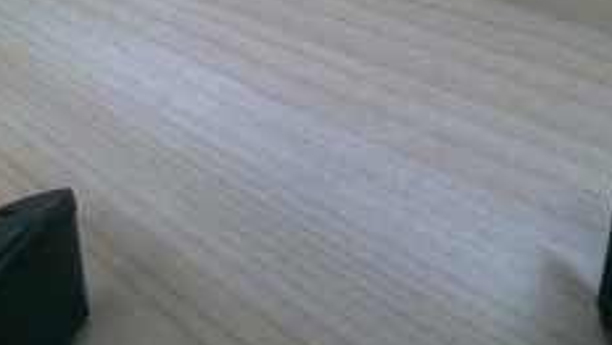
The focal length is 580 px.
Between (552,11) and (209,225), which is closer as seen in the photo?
(209,225)

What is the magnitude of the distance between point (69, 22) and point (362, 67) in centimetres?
6.7

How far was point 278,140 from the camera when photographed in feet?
0.384

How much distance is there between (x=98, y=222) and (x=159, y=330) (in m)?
0.024

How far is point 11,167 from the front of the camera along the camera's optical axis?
11.3 cm

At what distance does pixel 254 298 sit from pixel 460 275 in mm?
38

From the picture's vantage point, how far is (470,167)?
11.5cm

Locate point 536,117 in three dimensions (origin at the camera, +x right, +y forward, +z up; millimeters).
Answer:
(48, 121, 12)

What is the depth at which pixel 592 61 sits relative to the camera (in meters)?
0.127

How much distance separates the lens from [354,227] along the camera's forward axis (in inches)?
4.30

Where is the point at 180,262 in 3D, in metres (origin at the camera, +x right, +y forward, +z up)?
(-0.023, 0.105, -0.016)

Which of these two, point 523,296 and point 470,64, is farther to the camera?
point 470,64

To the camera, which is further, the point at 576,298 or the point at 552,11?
the point at 552,11

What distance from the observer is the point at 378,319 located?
10.2 cm

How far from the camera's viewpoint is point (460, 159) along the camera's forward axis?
0.116 metres

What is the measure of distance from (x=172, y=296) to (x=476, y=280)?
0.180 ft

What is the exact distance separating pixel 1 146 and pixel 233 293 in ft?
0.187

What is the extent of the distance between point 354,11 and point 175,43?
0.136 ft

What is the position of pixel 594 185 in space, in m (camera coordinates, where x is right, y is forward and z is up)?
(0.057, 0.114, -0.003)

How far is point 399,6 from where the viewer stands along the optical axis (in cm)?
13.3

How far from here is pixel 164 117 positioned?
119 mm
